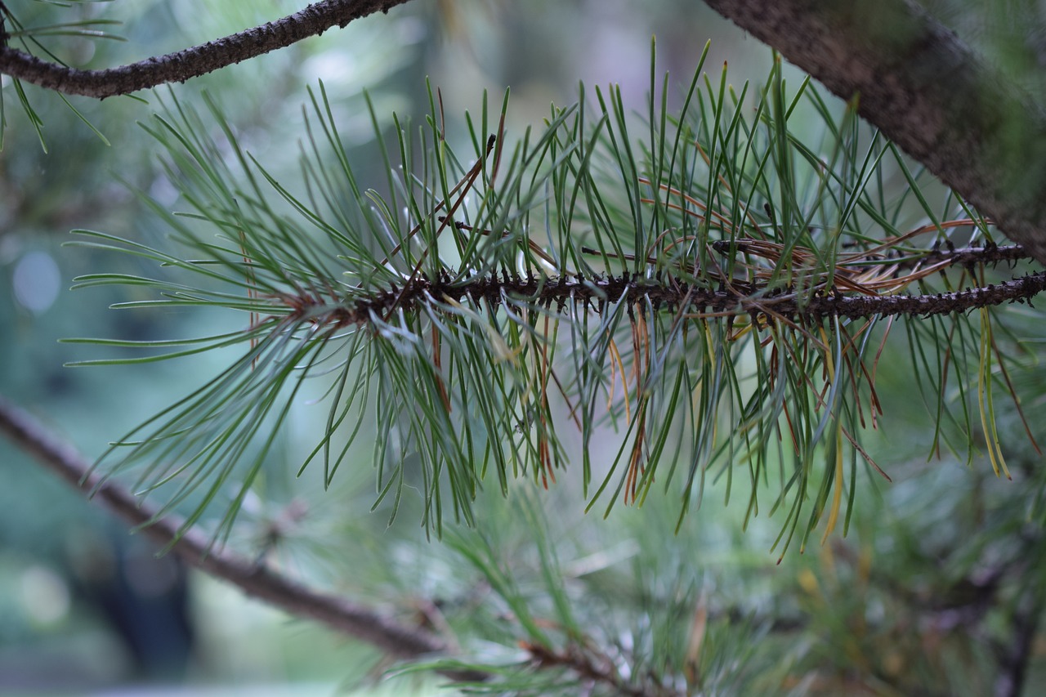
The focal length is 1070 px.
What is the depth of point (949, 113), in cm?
26.1
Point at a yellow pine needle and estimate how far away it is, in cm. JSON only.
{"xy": [838, 450], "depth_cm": 33.6}
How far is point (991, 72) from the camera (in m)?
0.261
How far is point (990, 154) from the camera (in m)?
0.262
